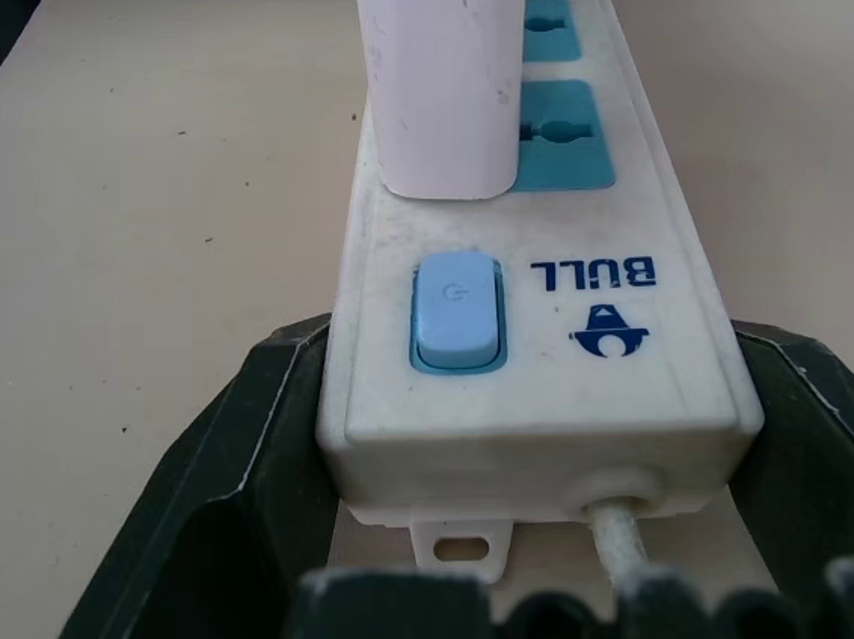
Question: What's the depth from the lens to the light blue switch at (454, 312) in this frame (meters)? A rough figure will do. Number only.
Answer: 0.08

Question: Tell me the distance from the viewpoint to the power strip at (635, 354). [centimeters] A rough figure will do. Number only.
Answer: 8

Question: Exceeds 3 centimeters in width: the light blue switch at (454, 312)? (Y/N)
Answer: N

